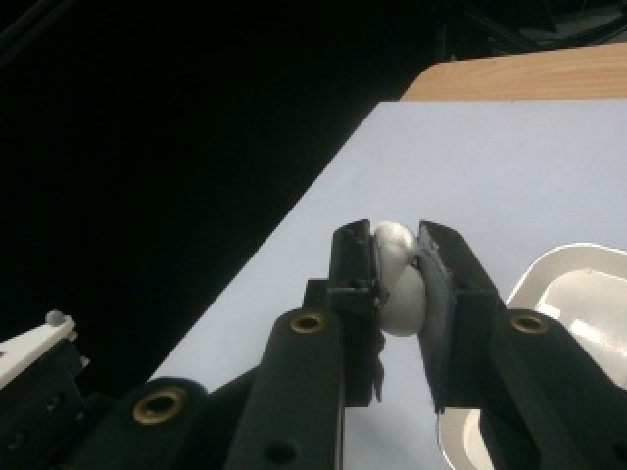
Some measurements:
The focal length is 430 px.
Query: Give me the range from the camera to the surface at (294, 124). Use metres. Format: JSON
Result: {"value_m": 0.930}
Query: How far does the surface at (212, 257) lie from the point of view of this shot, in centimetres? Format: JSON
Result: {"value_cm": 89.7}
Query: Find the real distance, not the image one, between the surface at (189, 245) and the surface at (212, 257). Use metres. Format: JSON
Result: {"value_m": 0.053}
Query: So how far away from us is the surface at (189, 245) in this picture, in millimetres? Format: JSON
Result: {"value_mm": 874}
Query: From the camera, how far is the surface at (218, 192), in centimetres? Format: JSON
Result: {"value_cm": 88.0}
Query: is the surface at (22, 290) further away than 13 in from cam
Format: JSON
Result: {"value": true}
